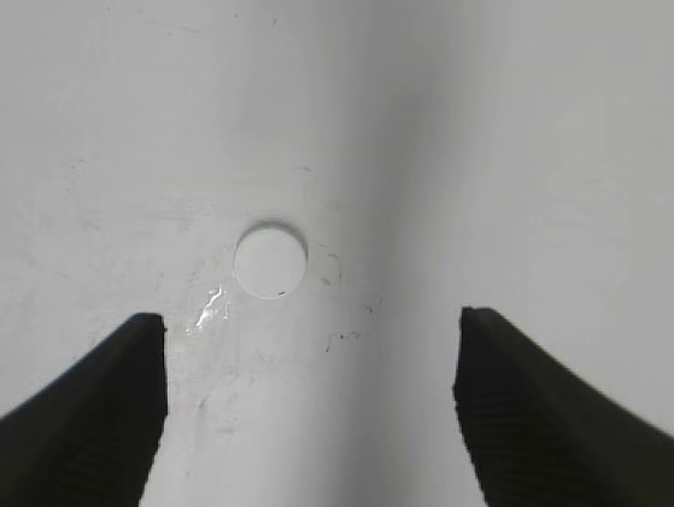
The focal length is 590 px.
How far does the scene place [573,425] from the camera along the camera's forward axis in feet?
0.26

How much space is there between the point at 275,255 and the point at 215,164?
0.06 metres

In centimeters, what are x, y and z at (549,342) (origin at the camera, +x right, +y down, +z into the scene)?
(11.8, 4.9, 33.6)

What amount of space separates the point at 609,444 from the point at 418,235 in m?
0.25

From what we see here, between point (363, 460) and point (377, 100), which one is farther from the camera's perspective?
point (363, 460)

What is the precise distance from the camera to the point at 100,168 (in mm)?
301

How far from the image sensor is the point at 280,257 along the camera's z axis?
0.32 metres

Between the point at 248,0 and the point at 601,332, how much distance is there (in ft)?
0.85

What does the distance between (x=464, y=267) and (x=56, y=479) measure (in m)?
0.27

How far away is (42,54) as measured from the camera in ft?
0.95

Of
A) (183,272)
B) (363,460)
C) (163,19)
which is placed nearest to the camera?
(163,19)

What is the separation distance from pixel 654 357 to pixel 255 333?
223mm

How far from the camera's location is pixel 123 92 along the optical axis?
295 millimetres

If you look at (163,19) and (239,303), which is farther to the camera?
(239,303)

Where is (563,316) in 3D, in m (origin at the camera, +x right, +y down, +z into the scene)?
(0.125, 0.035, 0.334)

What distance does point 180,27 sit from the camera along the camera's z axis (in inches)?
11.44

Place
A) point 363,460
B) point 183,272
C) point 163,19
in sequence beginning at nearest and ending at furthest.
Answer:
1. point 163,19
2. point 183,272
3. point 363,460

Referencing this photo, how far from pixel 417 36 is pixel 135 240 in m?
0.18

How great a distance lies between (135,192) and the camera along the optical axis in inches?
11.99

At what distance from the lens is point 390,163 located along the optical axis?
0.31m

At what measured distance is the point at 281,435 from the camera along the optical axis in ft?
1.10

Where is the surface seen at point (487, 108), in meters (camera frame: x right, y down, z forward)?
(0.079, -0.076, 0.309)

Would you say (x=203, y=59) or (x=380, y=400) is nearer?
(x=203, y=59)
